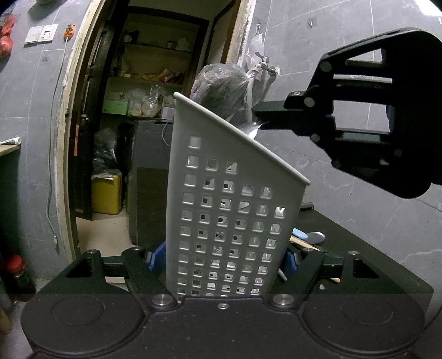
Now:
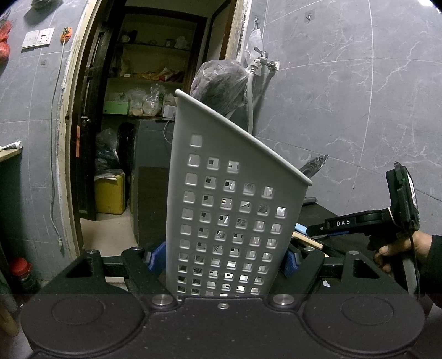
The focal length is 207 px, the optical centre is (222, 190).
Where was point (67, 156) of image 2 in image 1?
[66, 154]
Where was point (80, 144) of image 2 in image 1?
[78, 143]
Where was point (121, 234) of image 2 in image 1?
[117, 233]
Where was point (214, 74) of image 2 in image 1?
[215, 77]
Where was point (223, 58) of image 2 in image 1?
[224, 62]
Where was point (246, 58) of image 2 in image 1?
[247, 63]
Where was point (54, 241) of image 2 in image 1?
[50, 239]
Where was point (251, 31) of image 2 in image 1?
[253, 36]
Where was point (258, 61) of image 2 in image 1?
[259, 66]
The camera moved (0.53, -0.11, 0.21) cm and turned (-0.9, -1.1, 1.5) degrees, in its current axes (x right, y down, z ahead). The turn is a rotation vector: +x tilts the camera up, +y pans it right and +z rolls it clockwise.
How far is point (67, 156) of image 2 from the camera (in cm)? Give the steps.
In image 1: (66, 154)
Lens distortion: too large to triangulate
Depth ≈ 70.6 cm
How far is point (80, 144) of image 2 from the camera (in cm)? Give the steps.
In image 1: (78, 143)
Lens distortion: too large to triangulate
Depth ≈ 127.8 cm
